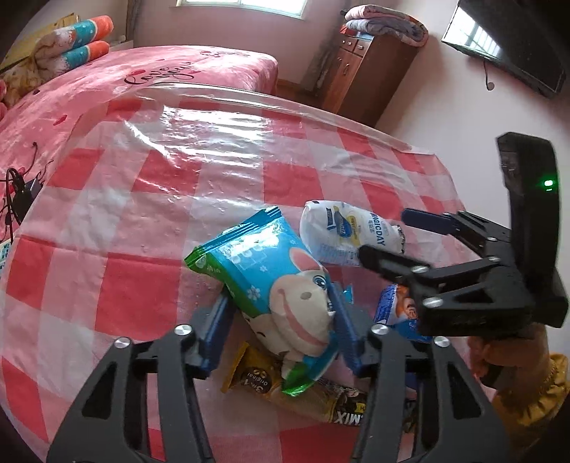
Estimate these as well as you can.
What's the distance between the pink bed at column 142, row 71 and the blue snack wrapper at column 271, row 281, in centimeters? A rough figure will do. Answer: It's about 95 centimeters.
How far apart are the white packet at column 341, row 231 and the yellow coffee sachet at column 249, row 377 in real space, point to point, in centimeters? A rough figure will do. Answer: 12 centimeters
Is pixel column 181, row 263 further back in the scene than the pink bed at column 142, row 71? Answer: no
I want to know how far the wooden cabinet at column 359, row 71 is from the camera. Answer in centimeters. A rough figure will do. Answer: Roughly 104 centimeters from the viewpoint.
Check which of the white packet at column 341, row 231 and the yellow coffee sachet at column 249, row 377 is farther from the camera. Answer: Looks like the white packet.
Could you estimate how far the blue snack wrapper at column 271, row 281 is from the camera, in centimeters? A rough figure will do. Answer: Maybe 11 centimeters.
So how far away from us is pixel column 284, row 77 in this picture, in centimeters? A rough figure will do. Answer: About 198 centimeters.
The table at column 142, row 213 vs pixel column 259, row 302, which is nearer the lens? Answer: The nearer one is pixel column 259, row 302.
